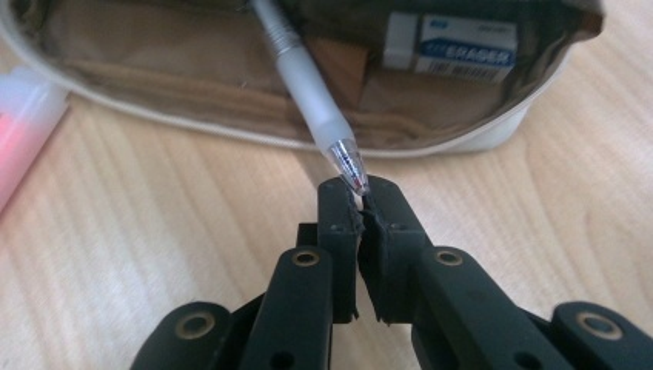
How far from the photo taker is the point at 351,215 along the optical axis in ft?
0.272

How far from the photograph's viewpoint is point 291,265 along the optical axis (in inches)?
2.45

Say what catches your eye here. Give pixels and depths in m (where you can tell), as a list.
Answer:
- white eraser (450, 42): 0.115 m
- brown-lined case (191, 85): 0.131 m
- clear pen (308, 99)

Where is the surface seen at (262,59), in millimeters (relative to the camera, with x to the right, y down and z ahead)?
(-25, -49, 131)

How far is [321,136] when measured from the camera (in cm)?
9.9

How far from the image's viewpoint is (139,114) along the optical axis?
0.137 m

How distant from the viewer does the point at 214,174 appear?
127 mm

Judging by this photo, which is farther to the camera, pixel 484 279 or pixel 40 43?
pixel 40 43

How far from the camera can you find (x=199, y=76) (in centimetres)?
13.2

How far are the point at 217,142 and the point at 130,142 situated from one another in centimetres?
3.6

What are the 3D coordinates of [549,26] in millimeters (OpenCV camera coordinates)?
(78, -55, 116)

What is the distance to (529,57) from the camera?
0.385 feet

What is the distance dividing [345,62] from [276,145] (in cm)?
4.0

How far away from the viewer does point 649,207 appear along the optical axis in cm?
11.5

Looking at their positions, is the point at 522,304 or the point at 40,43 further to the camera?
the point at 40,43

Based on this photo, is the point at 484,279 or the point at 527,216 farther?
the point at 527,216

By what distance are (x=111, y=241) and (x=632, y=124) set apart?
0.648 ft

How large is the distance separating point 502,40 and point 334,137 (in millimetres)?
71
